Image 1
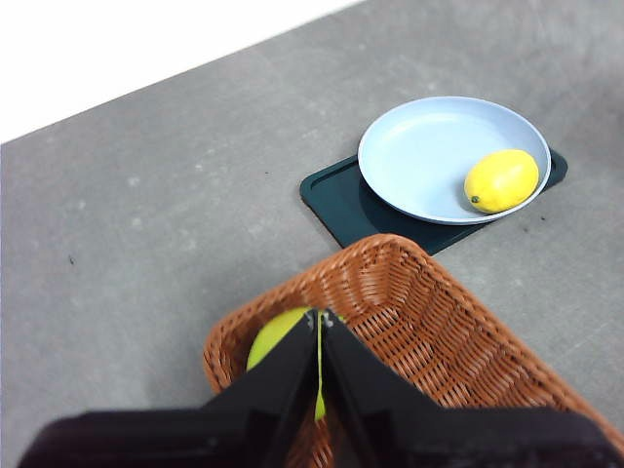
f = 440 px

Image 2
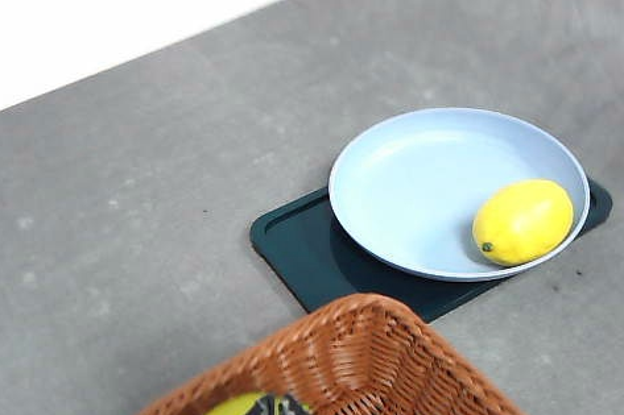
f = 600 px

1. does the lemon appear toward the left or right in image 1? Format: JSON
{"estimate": "right"}
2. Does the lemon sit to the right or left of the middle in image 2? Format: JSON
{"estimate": "right"}
